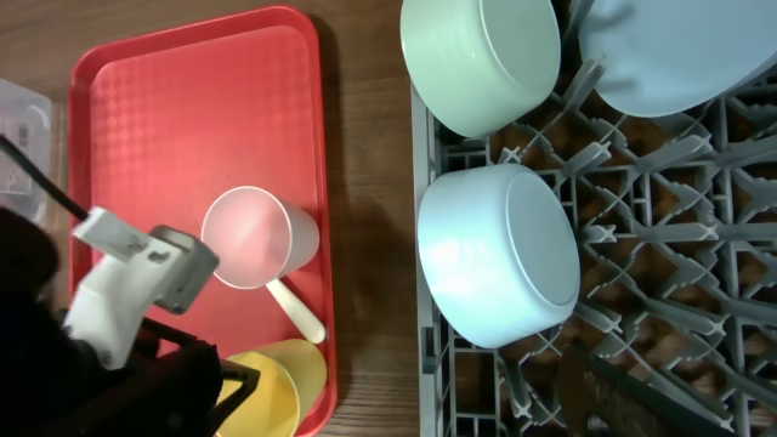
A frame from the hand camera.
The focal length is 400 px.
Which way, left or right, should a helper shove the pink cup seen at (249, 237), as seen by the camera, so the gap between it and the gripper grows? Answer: left
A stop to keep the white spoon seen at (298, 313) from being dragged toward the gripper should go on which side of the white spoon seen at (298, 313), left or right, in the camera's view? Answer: right
